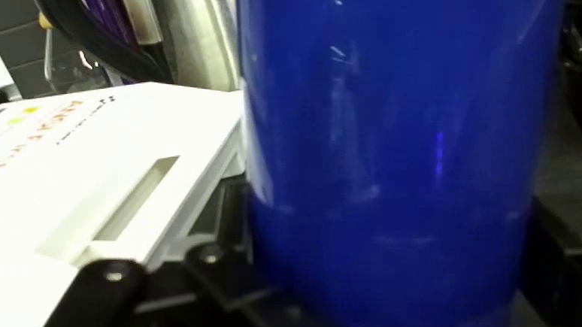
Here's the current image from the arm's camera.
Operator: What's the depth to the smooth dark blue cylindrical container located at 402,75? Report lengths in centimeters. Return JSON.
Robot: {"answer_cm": 10.2}
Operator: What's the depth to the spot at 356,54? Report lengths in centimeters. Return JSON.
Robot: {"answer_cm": 10.2}
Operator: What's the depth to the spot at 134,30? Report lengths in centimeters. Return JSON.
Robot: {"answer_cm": 45.5}
